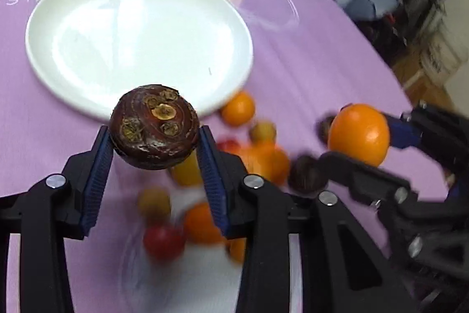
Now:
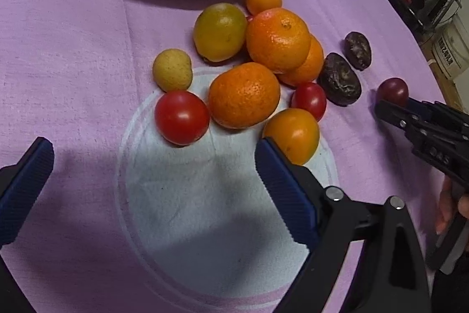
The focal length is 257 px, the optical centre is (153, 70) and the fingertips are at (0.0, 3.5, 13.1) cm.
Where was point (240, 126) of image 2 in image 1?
[213, 242]
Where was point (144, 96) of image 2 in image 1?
[133, 224]
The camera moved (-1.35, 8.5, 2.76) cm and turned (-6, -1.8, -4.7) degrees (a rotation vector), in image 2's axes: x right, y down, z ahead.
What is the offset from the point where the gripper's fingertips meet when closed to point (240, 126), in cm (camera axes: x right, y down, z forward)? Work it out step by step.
In image 1: (213, 242)
Lens distortion: too large to triangulate
Depth by eye ≈ 13.8 cm
Right of the camera ≈ 5.0 cm
Down from the camera ≈ 3.2 cm
From the fingertips = (right, down, depth) - fingertips = (5.0, 3.2, 13.8) - (0.0, 3.5, 13.1) = (5.0, -0.3, 0.7) cm
Between the fingers? maybe
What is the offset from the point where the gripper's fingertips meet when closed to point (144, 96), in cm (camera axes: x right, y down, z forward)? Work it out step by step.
In image 1: (133, 224)
Lens distortion: too large to triangulate
Depth by eye ≈ 16.1 cm
Right of the camera = (x - centre x) × depth / focal length = (144 - 153) × 16.1 / 257 = -0.6 cm
Down from the camera = (y - centre y) × depth / focal length = (96 - 70) × 16.1 / 257 = 1.6 cm
From the fingertips = (right, down, depth) - fingertips = (-0.6, 1.6, 16.1) - (0.0, 3.5, 13.1) = (-0.6, -1.9, 3.0) cm
Between the fingers? no
